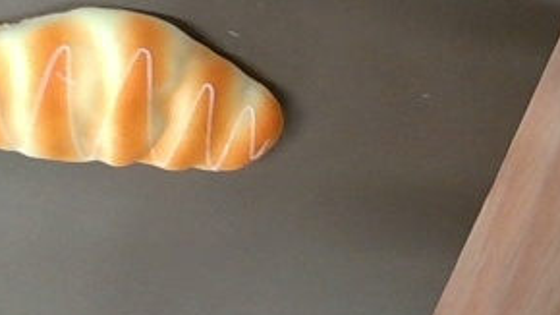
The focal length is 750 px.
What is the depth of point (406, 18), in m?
0.340
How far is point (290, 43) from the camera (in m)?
0.330
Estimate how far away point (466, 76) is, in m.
0.365
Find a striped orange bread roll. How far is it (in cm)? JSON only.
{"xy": [82, 85], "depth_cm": 27.8}
